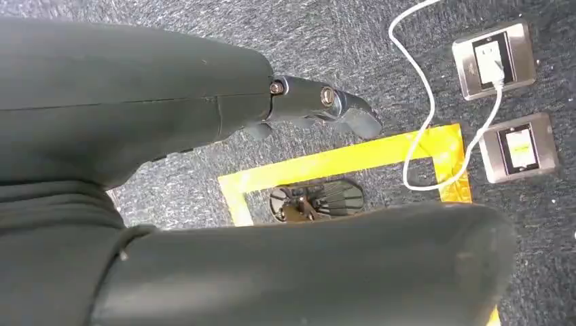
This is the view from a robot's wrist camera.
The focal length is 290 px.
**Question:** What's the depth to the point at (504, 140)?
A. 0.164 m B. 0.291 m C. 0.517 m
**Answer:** C.

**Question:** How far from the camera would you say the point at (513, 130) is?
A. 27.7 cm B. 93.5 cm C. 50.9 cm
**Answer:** C.

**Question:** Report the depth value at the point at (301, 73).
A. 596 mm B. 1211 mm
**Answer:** A.

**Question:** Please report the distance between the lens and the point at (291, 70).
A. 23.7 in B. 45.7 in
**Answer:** A.

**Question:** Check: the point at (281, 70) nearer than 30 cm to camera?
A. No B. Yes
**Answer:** A.

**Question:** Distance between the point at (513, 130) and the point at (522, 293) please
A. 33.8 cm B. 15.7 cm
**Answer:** A.

